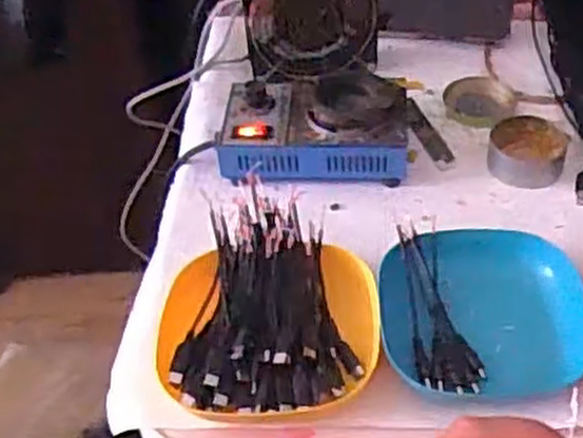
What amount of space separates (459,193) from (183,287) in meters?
0.23

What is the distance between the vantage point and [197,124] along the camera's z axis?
0.72 m

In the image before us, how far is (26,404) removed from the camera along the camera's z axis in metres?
1.01

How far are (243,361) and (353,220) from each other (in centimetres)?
16.3

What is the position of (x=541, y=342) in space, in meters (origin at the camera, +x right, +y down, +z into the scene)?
(0.161, 0.080, 0.513)

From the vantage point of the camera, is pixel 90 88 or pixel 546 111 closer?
pixel 546 111

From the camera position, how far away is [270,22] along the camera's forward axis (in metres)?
0.74

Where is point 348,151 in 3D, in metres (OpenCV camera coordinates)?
(0.045, -0.053, 0.644)

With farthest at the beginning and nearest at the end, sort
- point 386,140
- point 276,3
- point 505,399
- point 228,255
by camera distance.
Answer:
point 276,3, point 386,140, point 228,255, point 505,399

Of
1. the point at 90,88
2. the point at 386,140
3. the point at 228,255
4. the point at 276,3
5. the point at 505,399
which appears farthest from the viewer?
the point at 90,88

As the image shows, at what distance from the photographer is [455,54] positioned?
30.75 inches

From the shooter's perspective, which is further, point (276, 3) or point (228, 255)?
point (276, 3)

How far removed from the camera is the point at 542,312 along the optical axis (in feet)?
1.74

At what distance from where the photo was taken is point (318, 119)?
2.138ft

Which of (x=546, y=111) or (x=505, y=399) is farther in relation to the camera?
(x=546, y=111)

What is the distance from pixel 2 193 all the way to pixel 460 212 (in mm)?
737

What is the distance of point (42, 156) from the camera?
43.53 inches

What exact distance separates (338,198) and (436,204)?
7.7 cm

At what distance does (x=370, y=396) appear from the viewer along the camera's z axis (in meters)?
0.50

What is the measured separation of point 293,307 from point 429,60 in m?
0.35

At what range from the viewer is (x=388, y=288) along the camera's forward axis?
54.7 cm

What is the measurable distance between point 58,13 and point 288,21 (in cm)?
32.8

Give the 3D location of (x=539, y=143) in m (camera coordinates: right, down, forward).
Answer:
(0.203, -0.062, 0.654)
